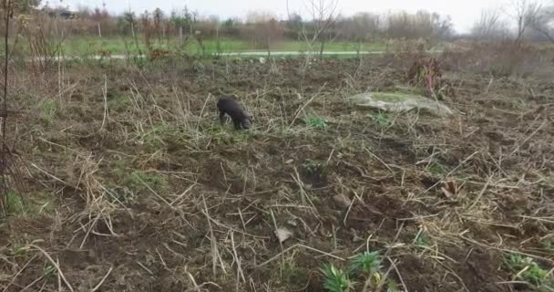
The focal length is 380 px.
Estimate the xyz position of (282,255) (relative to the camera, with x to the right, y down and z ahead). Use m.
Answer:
(0.03, 0.60, 2.07)

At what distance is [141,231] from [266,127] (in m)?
2.03

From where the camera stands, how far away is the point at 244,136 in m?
3.76

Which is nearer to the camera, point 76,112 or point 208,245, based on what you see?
point 208,245

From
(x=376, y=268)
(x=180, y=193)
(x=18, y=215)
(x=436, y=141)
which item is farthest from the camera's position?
(x=436, y=141)

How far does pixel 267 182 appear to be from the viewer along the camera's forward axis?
291cm

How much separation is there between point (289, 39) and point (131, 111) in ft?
19.5

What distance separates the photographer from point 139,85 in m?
6.00

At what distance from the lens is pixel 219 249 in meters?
2.18

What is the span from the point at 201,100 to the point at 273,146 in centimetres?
206

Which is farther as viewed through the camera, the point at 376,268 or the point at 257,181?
the point at 257,181

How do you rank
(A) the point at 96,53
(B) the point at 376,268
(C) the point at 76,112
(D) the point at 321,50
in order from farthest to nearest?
1. (D) the point at 321,50
2. (A) the point at 96,53
3. (C) the point at 76,112
4. (B) the point at 376,268

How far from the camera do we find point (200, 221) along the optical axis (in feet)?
8.03

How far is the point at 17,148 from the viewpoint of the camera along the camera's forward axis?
315cm

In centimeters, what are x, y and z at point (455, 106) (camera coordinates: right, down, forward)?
(262, -58, 555)

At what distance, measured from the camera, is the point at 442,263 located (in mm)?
2104

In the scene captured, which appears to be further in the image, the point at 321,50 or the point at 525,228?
the point at 321,50

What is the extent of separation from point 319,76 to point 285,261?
18.7 feet

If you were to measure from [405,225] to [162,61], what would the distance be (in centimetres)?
629

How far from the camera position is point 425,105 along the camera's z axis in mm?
5121

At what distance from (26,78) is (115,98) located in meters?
1.04

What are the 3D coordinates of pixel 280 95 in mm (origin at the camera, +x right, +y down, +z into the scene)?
(47, -749, 5594)

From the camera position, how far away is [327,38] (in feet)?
32.3
